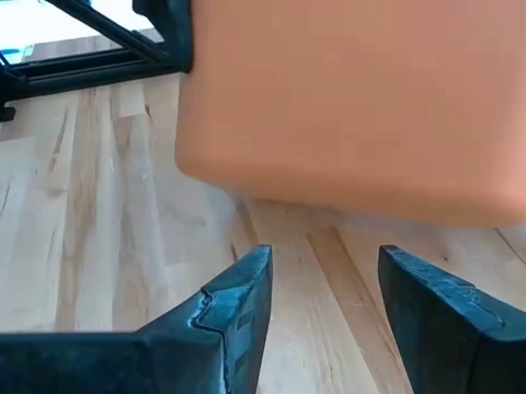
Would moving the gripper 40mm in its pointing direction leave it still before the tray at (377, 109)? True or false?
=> True.
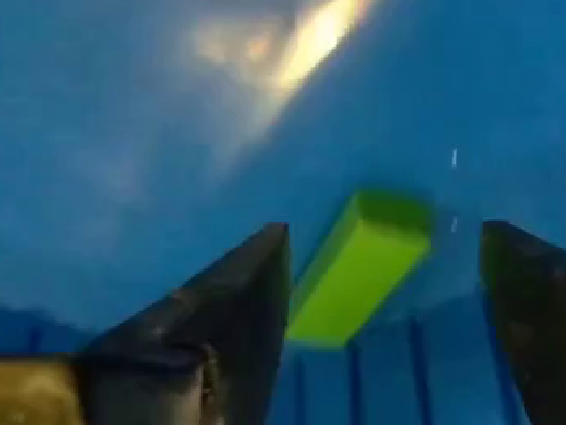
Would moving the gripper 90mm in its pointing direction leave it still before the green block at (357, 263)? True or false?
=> False.
